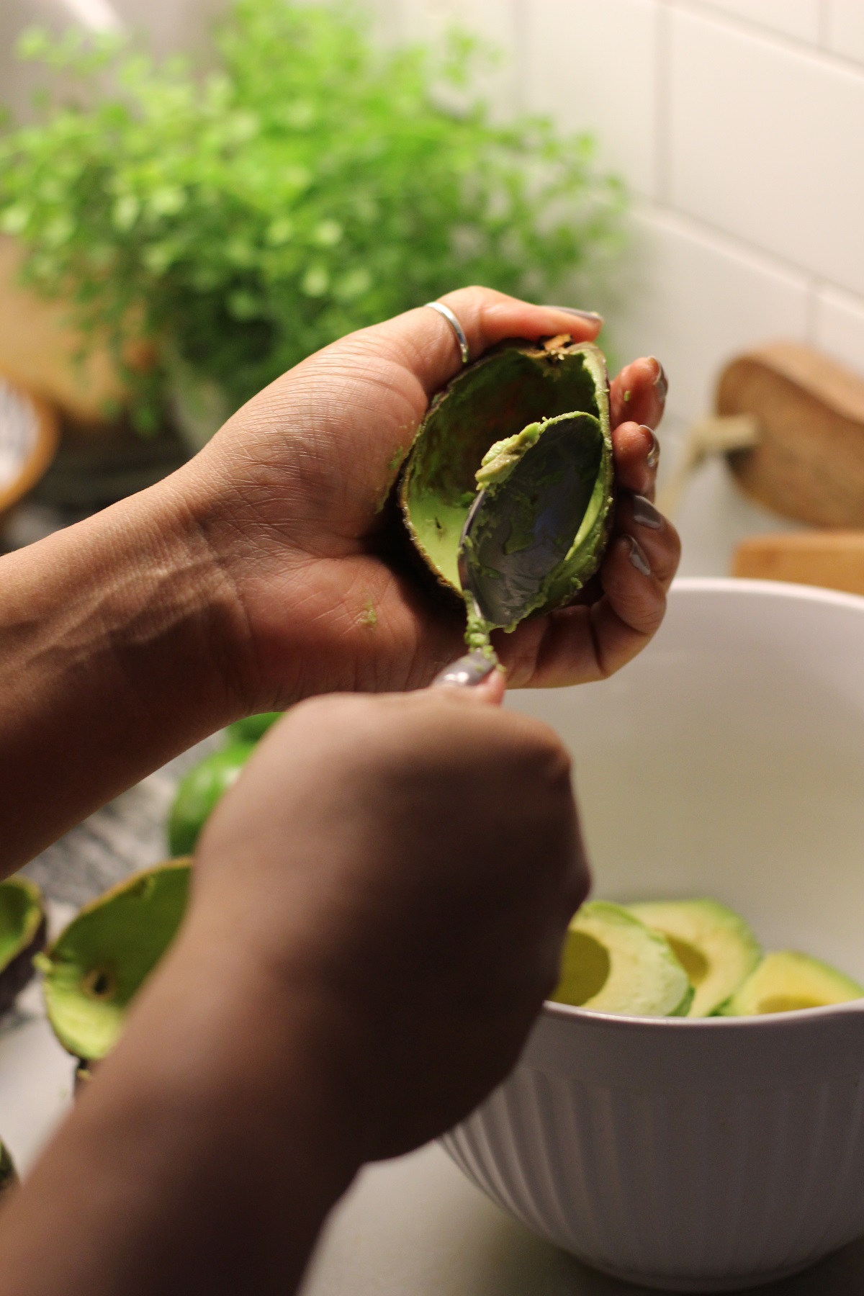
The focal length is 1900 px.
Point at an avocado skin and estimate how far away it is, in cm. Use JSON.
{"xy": [489, 421], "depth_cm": 63.1}
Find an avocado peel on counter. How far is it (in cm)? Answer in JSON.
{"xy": [111, 958], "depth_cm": 65.2}
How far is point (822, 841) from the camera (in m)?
0.671
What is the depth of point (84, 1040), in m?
0.626
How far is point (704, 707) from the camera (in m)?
0.680
